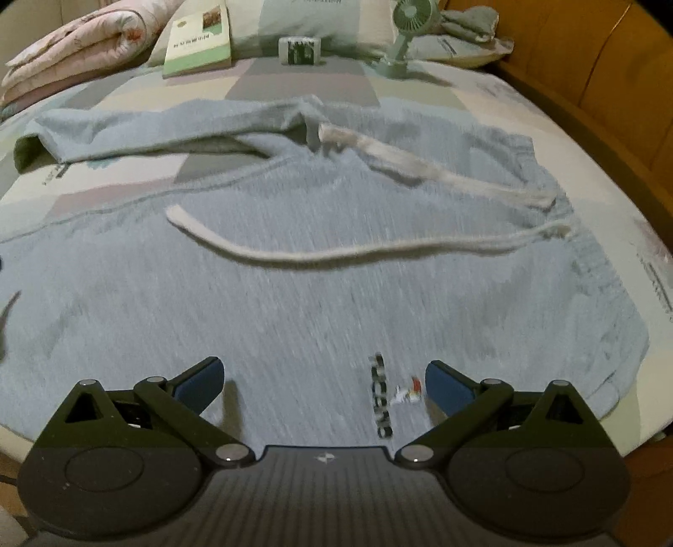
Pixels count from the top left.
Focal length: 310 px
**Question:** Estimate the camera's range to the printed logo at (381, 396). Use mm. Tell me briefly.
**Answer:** Along the camera's viewing axis, the printed logo at (381, 396) is 157 millimeters out.

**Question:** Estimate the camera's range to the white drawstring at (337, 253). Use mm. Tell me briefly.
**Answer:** Along the camera's viewing axis, the white drawstring at (337, 253) is 210 millimeters out.

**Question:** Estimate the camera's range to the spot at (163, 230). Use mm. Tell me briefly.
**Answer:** Along the camera's viewing axis, the spot at (163, 230) is 222 millimeters out.

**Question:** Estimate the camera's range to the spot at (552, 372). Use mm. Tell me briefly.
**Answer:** Along the camera's viewing axis, the spot at (552, 372) is 162 millimeters out.

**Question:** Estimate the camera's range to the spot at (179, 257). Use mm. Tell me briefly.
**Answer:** Along the camera's viewing axis, the spot at (179, 257) is 207 millimeters out.

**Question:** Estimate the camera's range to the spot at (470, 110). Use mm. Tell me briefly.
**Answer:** Along the camera's viewing axis, the spot at (470, 110) is 450 millimeters out.

